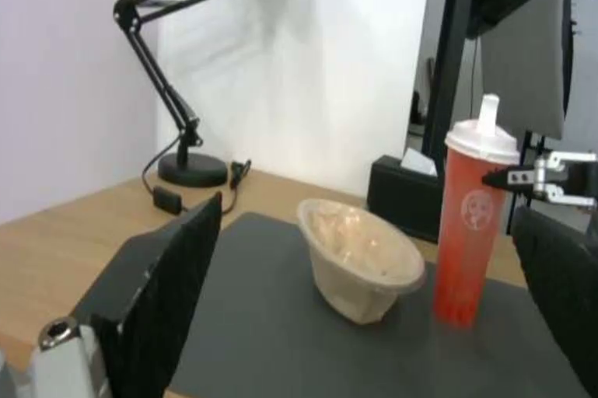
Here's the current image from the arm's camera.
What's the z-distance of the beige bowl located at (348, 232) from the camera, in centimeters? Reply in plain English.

The beige bowl located at (348, 232) appears at a camera distance of 57.1 cm.

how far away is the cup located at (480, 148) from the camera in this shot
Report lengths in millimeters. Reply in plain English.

The cup located at (480, 148) sits 427 mm from the camera.

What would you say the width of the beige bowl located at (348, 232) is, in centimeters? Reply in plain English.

Side to side, the width of the beige bowl located at (348, 232) is about 18.1 cm.

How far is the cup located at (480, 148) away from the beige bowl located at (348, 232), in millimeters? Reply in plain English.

Straight-line distance, the cup located at (480, 148) to the beige bowl located at (348, 232): 218 mm.

